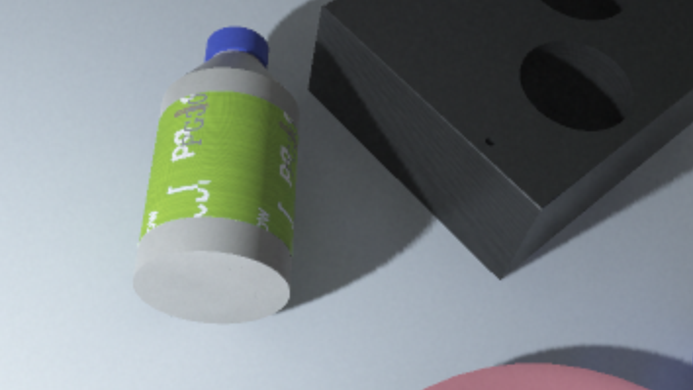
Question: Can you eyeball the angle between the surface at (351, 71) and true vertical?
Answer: Approx. 0°

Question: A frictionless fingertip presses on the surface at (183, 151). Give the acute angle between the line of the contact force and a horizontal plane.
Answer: Approx. 57°

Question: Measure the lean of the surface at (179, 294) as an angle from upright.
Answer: Approx. 0°

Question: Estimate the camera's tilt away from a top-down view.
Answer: Approx. 34°

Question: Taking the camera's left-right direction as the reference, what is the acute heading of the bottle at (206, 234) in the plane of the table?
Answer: Approx. 89°

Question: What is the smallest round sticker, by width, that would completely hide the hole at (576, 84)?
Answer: Approx. 5 cm

